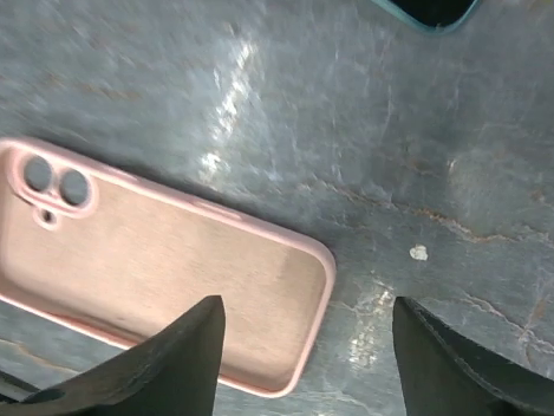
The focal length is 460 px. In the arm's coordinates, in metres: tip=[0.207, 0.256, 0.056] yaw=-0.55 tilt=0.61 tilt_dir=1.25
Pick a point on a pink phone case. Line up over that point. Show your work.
Pink phone case: pixel (110, 265)
Where the gripper would land: (322, 272)
Offset right in the picture ≈ -0.095 m
Offset up in the picture ≈ -0.004 m
Picture right, in the arm's axes = (cos(yaw), sin(yaw)) = (cos(-0.55), sin(-0.55)) = (0.853, -0.523)
Picture up, in the arm's axes = (-sin(yaw), cos(yaw)) = (0.523, 0.853)
Move = offset right × picture right + offset up × picture up = -0.095 × (0.853, -0.523) + (-0.004) × (0.523, 0.853) = (-0.083, 0.046) m
Target = tip + move = (0.207, 0.256) + (-0.083, 0.046) = (0.124, 0.302) m
Length of the move = √((-0.083)² + 0.046²) = 0.095 m
Lined up to begin with (within 0.02 m)? 0.095 ≥ 0.02, so no
